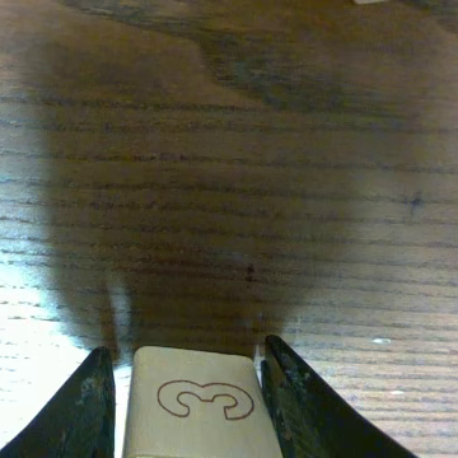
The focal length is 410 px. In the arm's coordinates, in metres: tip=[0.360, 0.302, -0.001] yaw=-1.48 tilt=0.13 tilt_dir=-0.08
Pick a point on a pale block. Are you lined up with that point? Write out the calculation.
Pale block: pixel (199, 417)
Going straight down, the gripper lands at: (175, 378)
Error right in the image ≈ 0.004 m
Error up in the image ≈ 0.003 m
Image right, in the arm's axes = (cos(yaw), sin(yaw)) = (cos(-1.48), sin(-1.48)) = (0.091, -0.996)
Image up, in the arm's axes = (-sin(yaw), cos(yaw)) = (0.996, 0.091)
Move = error right * image right + error up * image up = 0.004 * (0.091, -0.996) + 0.003 * (0.996, 0.091) = (0.003, -0.004) m
New position = tip + move = (0.360, 0.302) + (0.003, -0.004) = (0.363, 0.298) m
Distance to move = sqrt(0.003^2 + (-0.004)^2) = 0.005 m
Lined up (within 0.02 m)? 0.005 < 0.02, so yes
